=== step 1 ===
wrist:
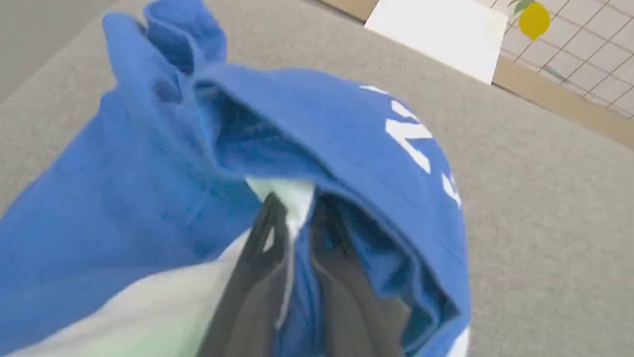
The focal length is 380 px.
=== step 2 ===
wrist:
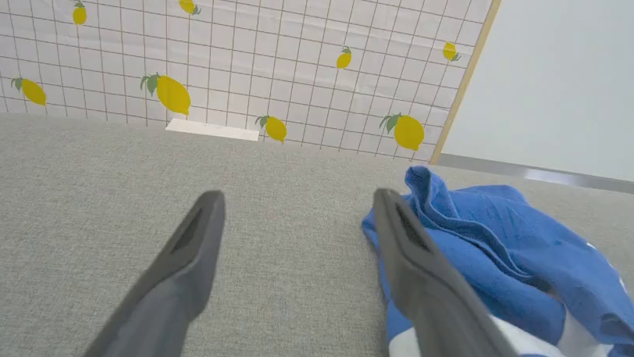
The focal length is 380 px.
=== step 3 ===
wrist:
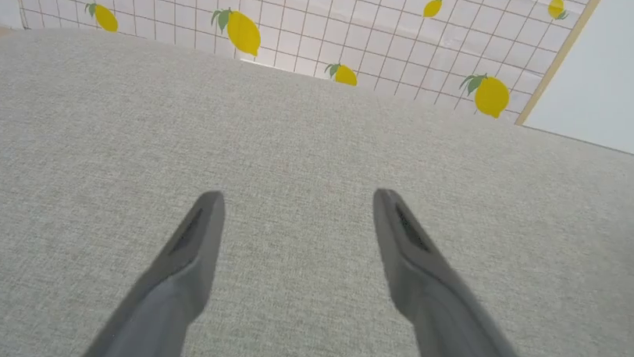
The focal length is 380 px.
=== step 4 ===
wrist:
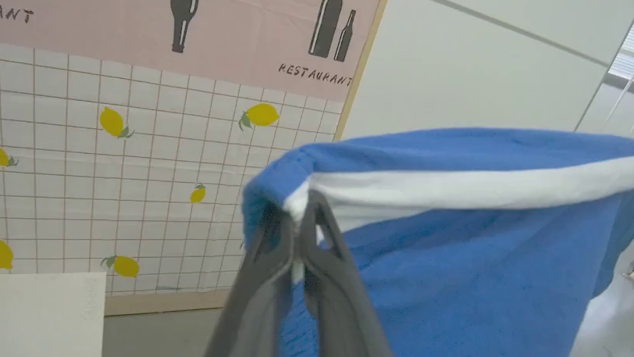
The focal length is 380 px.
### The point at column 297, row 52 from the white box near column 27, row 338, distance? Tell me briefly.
~72.4 centimetres

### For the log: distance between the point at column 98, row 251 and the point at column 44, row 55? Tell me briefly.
Around 40.9 centimetres, point to point.

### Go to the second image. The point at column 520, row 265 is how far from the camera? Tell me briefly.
Around 24.4 centimetres.

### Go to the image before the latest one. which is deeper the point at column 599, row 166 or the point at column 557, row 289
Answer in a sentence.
The point at column 599, row 166 is deeper.

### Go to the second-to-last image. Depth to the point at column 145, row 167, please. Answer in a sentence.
Its depth is about 22.0 centimetres.

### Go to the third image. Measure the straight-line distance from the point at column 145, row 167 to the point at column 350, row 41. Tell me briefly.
Roughly 71.5 centimetres.

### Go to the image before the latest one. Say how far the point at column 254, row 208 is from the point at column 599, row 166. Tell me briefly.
Looks like 33.8 centimetres.

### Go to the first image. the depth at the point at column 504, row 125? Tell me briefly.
Maybe 22.6 centimetres.

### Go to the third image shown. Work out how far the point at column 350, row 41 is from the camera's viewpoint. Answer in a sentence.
That's 84.6 centimetres.

